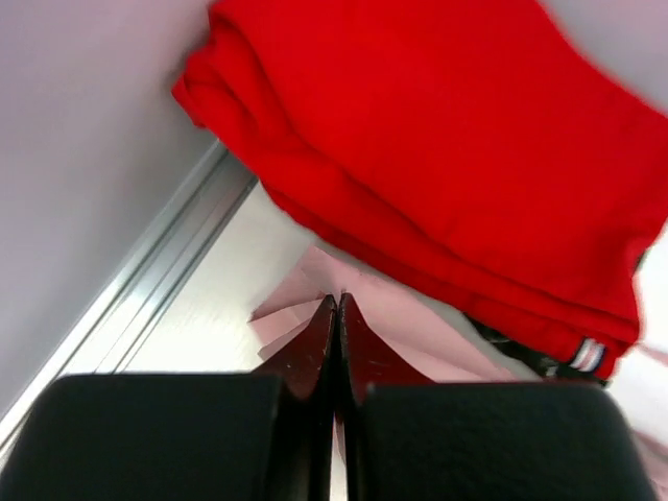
Question: what depth is the spot at pixel (576, 129) at
I need it in cm. Round it. Return JSON.
Answer: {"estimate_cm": 30}

Question: Say the depth of the spot at pixel (614, 459). I need it in cm. Round it. Return JSON.
Answer: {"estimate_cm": 3}

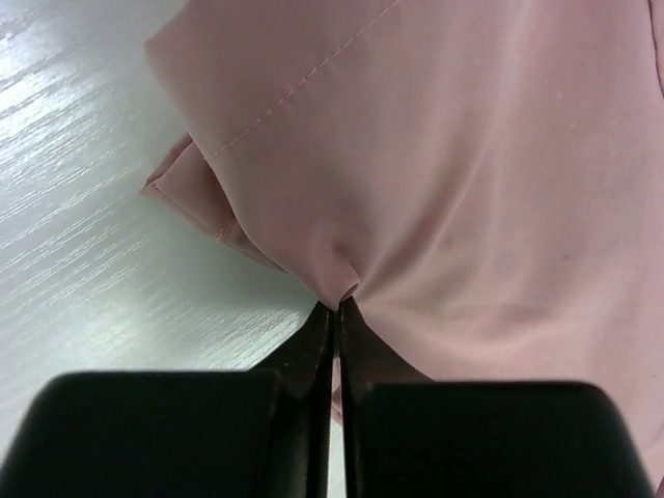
Question: what depth is the spot at pixel (461, 186) at
I need it in cm. Round it. Return JSON.
Answer: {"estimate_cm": 15}

Question: Say the depth of the spot at pixel (369, 25). I need it in cm. Round it. Return JSON.
Answer: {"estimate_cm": 12}

